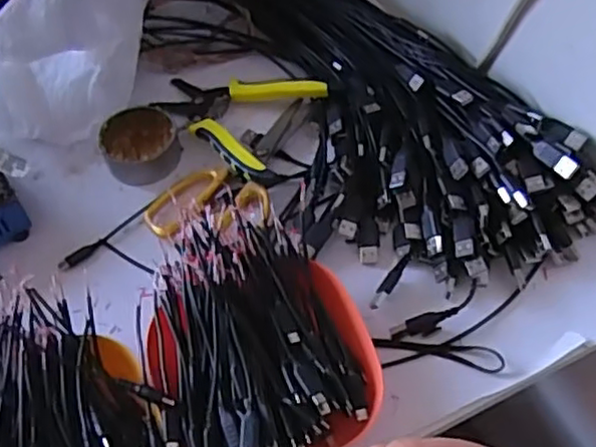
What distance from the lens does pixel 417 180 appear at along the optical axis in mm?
498

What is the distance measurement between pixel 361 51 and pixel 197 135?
0.161m

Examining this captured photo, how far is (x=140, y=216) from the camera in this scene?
0.521 meters

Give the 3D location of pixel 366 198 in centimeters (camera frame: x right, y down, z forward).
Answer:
(5.1, -1.8, 50.4)

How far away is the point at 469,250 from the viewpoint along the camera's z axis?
1.520ft

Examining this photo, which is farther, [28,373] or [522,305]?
[522,305]

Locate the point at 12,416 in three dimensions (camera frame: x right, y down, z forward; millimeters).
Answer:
(-166, 112, 381)

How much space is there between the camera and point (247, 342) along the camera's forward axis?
1.339 ft

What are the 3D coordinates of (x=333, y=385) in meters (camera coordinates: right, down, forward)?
(0.021, 0.098, 0.404)

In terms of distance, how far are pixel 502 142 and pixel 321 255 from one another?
0.154 meters

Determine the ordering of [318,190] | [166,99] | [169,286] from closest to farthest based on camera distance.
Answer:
1. [169,286]
2. [318,190]
3. [166,99]

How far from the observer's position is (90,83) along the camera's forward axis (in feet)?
1.764

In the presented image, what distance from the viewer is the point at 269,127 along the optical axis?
0.567m

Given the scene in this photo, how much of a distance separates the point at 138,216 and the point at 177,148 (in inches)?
2.88

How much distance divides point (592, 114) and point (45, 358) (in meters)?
0.403

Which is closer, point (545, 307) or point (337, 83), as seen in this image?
point (545, 307)

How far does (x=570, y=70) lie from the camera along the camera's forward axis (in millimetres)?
483

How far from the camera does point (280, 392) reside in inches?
15.59

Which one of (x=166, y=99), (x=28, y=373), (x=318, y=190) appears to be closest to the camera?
(x=28, y=373)

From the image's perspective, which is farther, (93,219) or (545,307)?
(93,219)

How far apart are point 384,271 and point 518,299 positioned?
0.305 ft

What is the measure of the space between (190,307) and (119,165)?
0.164m

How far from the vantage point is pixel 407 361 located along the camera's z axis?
451 mm
